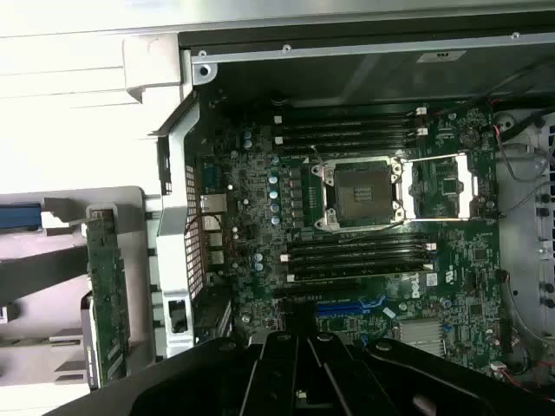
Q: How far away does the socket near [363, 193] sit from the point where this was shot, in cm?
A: 35.2 cm.
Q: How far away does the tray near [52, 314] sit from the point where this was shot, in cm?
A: 36.5 cm.
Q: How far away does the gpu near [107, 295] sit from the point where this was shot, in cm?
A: 30.8 cm.
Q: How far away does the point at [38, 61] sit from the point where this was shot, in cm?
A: 36.6 cm.
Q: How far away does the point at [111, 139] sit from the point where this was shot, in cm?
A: 36.9 cm.
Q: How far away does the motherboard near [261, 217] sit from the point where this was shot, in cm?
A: 35.3 cm.
